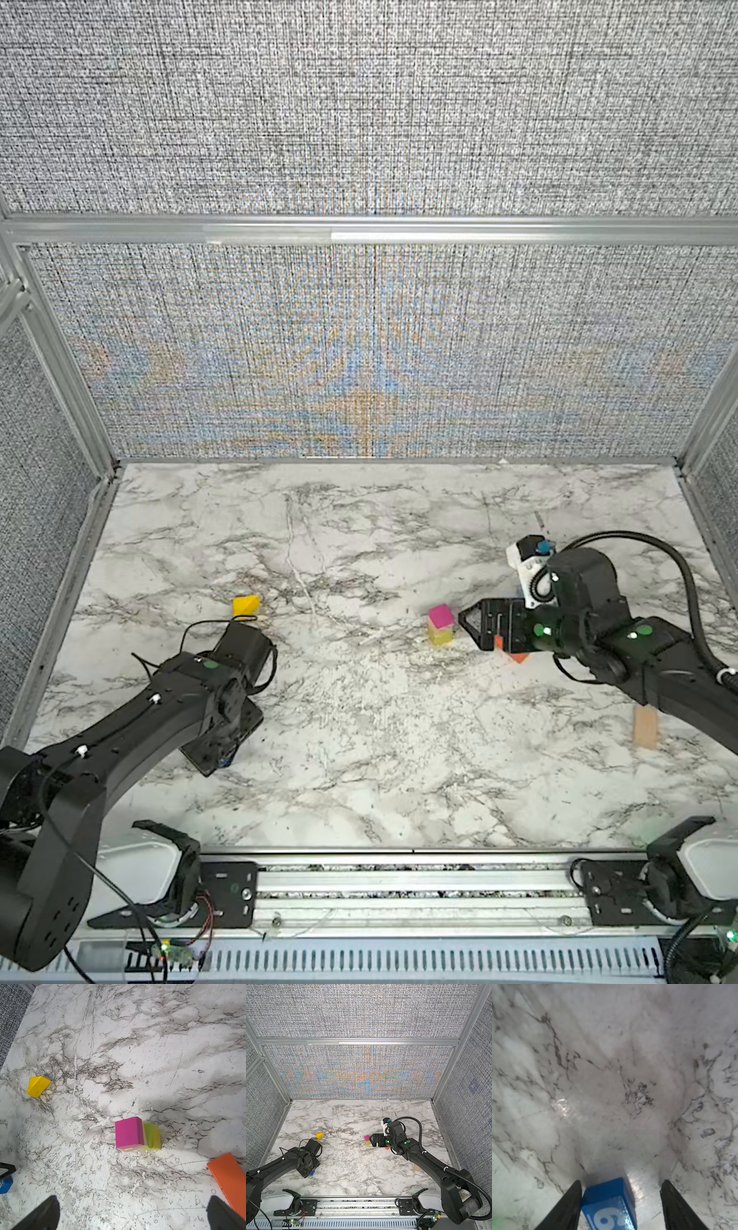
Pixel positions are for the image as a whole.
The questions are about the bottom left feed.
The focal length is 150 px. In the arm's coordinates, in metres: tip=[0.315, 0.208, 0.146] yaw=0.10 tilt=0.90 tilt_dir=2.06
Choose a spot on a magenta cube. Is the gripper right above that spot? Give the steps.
Magenta cube: pixel (128, 1132)
Spot straight below the gripper: (175, 1188)
Gap right in the picture ≈ -0.031 m
Gap up in the picture ≈ 0.058 m
Picture right, in the arm's axes = (cos(yaw), sin(yaw)) = (cos(0.10), sin(0.10)) = (0.995, 0.100)
Picture up, in the arm's axes = (-sin(yaw), cos(yaw)) = (-0.100, 0.995)
Move = gap right × picture right + gap up × picture up = -0.031 × (0.995, 0.100) + 0.058 × (-0.100, 0.995) = (-0.037, 0.055) m
Goal = tip + move = (0.315, 0.208) + (-0.037, 0.055) = (0.278, 0.263) m
Distance to move = √((-0.037)² + 0.055²) = 0.066 m
Lined up (within 0.02 m)? 0.066 ≥ 0.02, so no
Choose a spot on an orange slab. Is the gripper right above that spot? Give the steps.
Orange slab: pixel (236, 1185)
Spot straight below the gripper: (175, 1188)
Gap right in the picture ≈ 0.070 m
Gap up in the picture ≈ 0.005 m
Picture right, in the arm's axes = (cos(yaw), sin(yaw)) = (cos(0.10), sin(0.10)) = (0.995, 0.100)
Picture up, in the arm's axes = (-sin(yaw), cos(yaw)) = (-0.100, 0.995)
Move = gap right × picture right + gap up × picture up = 0.070 × (0.995, 0.100) + 0.005 × (-0.100, 0.995) = (0.069, 0.012) m
Goal = tip + move = (0.315, 0.208) + (0.069, 0.012) = (0.384, 0.220) m
Distance to move = √(0.069² + 0.012²) = 0.070 m
Lined up (within 0.02 m)? 0.070 ≥ 0.02, so no
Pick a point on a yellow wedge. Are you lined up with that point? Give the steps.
Yellow wedge: pixel (37, 1086)
Spot straight below the gripper: (175, 1188)
Gap right in the picture ≈ -0.310 m
Gap up in the picture ≈ 0.210 m
Picture right, in the arm's axes = (cos(yaw), sin(yaw)) = (cos(0.10), sin(0.10)) = (0.995, 0.100)
Picture up, in the arm's axes = (-sin(yaw), cos(yaw)) = (-0.100, 0.995)
Move = gap right × picture right + gap up × picture up = -0.310 × (0.995, 0.100) + 0.210 × (-0.100, 0.995) = (-0.329, 0.178) m
Goal = tip + move = (0.315, 0.208) + (-0.329, 0.178) = (-0.014, 0.386) m
Distance to move = √((-0.329)² + 0.178²) = 0.374 m
Lined up (within 0.02 m)? 0.374 ≥ 0.02, so no
